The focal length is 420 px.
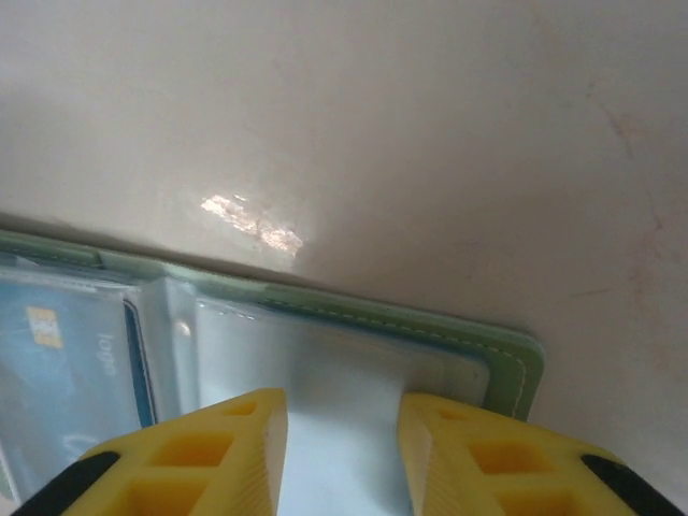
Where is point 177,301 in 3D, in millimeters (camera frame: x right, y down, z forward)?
(-40, 11, 102)

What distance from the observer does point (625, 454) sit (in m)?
0.085

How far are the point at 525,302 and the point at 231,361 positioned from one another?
69 mm

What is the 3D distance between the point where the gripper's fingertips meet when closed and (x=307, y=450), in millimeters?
22

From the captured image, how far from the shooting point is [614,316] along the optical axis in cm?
7.5

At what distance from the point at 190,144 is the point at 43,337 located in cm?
6.5

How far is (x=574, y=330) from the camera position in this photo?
7.9 cm

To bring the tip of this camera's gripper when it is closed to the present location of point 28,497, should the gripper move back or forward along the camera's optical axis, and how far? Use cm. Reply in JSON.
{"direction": "forward", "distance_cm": 4.5}

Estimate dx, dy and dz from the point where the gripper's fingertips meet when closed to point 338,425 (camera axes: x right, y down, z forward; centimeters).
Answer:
(-0.2, 0.7, 0.8)

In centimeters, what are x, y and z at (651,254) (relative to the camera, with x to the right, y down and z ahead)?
(5.2, -0.1, 7.0)

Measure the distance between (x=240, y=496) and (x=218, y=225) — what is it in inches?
2.13

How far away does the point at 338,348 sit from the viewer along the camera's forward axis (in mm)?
95

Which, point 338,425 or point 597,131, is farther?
point 338,425

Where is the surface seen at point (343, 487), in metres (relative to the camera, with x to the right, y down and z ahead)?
(0.000, 0.059, 0.109)

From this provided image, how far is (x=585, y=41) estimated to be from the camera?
62mm

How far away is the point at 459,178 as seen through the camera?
0.244ft

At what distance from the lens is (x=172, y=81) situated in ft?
0.272

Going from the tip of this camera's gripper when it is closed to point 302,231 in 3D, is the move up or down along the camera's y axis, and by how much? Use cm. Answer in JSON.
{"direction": "up", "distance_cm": 3.9}

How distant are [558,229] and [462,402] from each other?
0.138ft

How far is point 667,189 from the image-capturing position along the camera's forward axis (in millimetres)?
66

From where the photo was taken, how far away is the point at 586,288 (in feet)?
0.246

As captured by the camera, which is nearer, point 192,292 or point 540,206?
point 540,206

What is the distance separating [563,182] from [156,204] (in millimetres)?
83

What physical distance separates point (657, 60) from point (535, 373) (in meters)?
0.057
